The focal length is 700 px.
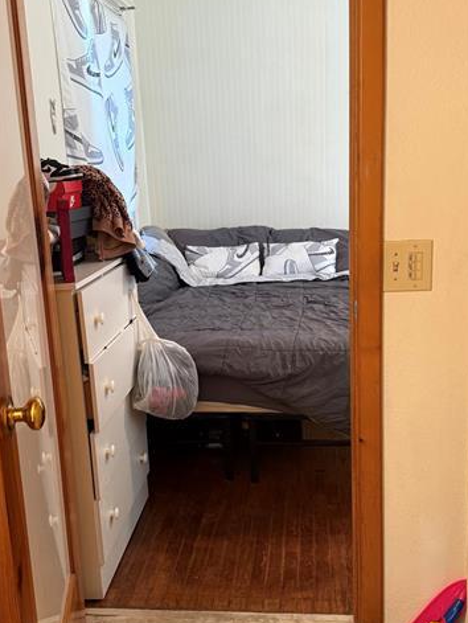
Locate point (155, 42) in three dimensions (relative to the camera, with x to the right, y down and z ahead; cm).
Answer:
(-51, -175, 462)

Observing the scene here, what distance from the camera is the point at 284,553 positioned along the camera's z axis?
236cm

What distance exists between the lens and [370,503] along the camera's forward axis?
1678mm

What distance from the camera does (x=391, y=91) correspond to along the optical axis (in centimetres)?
149

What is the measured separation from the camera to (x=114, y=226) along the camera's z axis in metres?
2.21

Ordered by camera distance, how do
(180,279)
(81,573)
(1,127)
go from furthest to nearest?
(180,279)
(81,573)
(1,127)

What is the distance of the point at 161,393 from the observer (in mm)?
2546

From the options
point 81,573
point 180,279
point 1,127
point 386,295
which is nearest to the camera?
point 1,127

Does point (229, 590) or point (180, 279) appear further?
point (180, 279)

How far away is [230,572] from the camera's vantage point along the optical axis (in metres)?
2.26

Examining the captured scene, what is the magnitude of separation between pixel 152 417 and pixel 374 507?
169 cm

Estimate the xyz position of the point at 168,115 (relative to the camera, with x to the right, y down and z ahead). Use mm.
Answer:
(-434, -1302, 4713)

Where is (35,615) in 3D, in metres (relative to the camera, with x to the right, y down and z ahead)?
(-0.33, 0.51, 1.17)

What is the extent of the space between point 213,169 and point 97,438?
303 centimetres

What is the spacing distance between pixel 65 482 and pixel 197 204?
3.28 meters

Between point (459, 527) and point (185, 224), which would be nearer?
point (459, 527)

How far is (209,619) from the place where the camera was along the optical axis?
1.86 m

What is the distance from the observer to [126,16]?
4.40 meters

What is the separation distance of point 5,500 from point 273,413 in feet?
6.21

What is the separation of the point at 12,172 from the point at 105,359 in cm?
88

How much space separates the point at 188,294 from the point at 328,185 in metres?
1.40

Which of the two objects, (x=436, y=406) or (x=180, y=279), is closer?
(x=436, y=406)

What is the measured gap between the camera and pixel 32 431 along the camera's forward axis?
135 centimetres
